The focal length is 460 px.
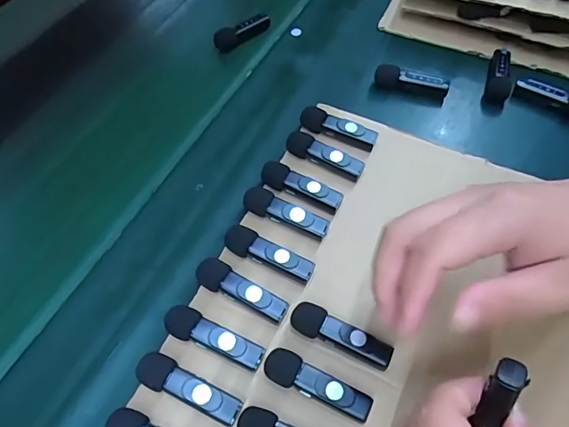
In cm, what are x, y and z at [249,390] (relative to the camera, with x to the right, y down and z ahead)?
(-2.1, 10.6, 27.4)

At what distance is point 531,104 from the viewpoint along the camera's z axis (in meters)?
0.406

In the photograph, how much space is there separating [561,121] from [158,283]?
0.360 meters

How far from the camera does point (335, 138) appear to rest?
1.228 feet

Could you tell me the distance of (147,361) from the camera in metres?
0.267

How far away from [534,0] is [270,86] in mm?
253

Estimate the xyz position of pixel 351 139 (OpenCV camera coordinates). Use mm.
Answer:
(54, -60, 369)

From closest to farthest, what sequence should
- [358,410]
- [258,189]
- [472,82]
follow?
[358,410]
[258,189]
[472,82]

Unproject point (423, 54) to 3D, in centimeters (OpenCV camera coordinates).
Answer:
(13.8, -15.8, 45.3)

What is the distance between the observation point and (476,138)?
1.263 ft

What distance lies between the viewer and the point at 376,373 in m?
0.278

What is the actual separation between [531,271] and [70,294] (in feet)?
0.929

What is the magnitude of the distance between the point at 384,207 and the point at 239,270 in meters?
0.119

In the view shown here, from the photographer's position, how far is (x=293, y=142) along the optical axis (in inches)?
14.39

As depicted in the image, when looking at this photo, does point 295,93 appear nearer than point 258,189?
No

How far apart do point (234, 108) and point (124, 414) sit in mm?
262

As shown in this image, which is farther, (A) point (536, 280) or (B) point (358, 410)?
(B) point (358, 410)

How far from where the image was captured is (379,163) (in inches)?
14.41

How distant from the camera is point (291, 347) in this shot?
289 mm

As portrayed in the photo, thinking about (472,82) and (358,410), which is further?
(472,82)

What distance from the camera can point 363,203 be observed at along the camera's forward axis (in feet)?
1.132

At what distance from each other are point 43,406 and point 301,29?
0.389 meters

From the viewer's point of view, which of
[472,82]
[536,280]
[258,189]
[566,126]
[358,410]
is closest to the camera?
[536,280]
